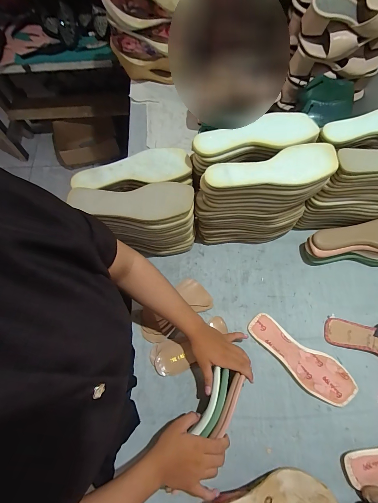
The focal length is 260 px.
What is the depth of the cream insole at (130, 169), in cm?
53.0
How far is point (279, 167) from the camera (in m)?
0.463
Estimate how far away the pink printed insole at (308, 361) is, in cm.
56.1
